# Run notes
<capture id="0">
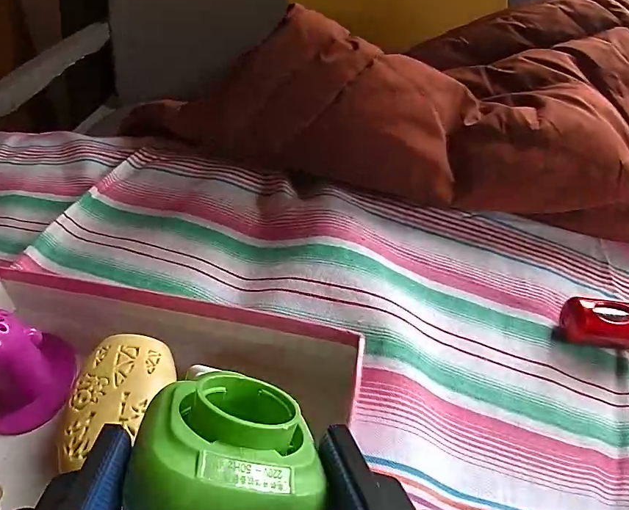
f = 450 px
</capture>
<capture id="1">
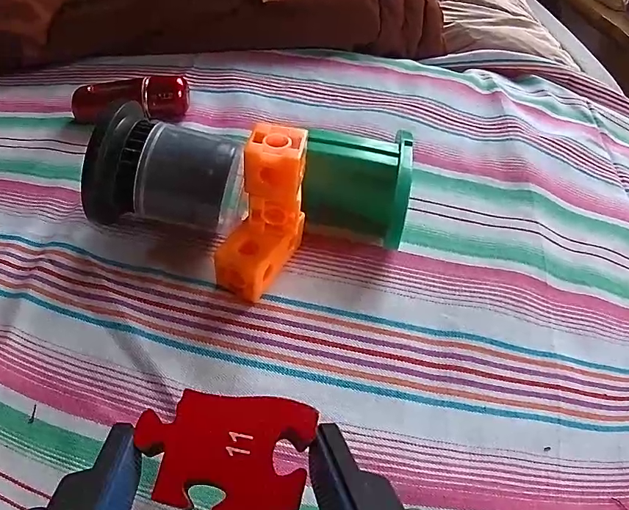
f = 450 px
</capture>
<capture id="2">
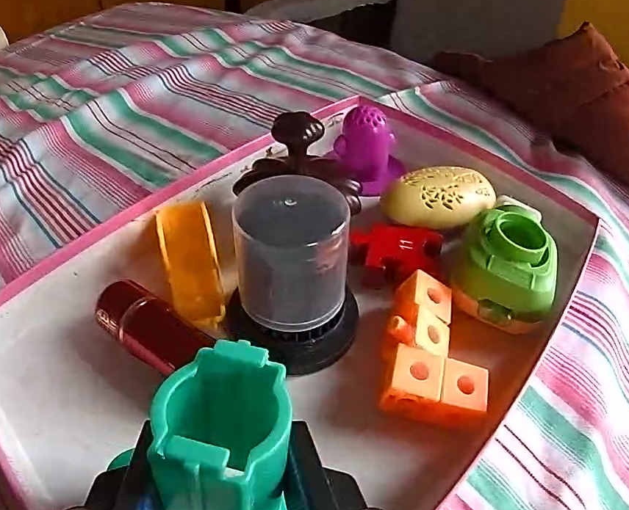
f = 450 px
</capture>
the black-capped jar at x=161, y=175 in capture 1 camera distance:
16.4 cm.
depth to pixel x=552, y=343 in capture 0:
21.3 cm.
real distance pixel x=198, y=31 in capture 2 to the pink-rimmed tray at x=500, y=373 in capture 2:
50.7 cm.
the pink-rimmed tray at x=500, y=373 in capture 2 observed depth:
18.4 cm.
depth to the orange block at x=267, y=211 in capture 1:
16.8 cm.
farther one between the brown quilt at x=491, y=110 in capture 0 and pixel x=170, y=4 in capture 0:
Pixel x=170, y=4 in capture 0.
